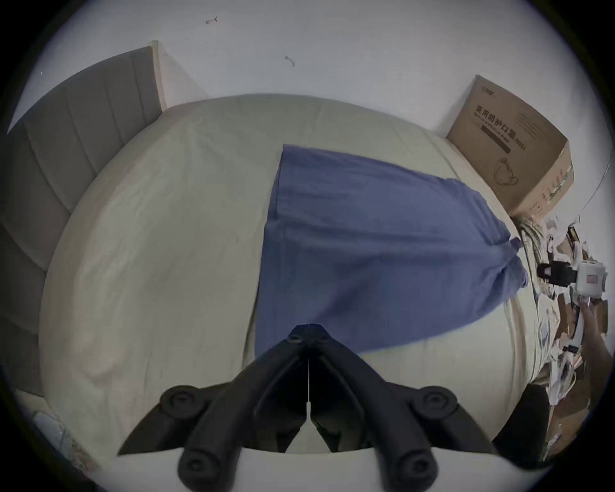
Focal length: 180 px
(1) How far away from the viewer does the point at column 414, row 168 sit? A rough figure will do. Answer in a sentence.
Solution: Judging by eye, the point at column 414, row 168 is 379 mm from the camera.
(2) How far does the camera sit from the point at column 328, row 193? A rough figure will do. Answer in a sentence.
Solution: From the lens, the point at column 328, row 193 is about 269 mm away.
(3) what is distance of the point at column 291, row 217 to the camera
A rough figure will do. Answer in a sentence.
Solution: In camera coordinates, the point at column 291, row 217 has a depth of 234 mm.
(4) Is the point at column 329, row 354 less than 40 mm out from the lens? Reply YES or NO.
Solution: NO
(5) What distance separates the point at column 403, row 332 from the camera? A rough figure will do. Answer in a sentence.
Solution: The camera depth at the point at column 403, row 332 is 175 mm.
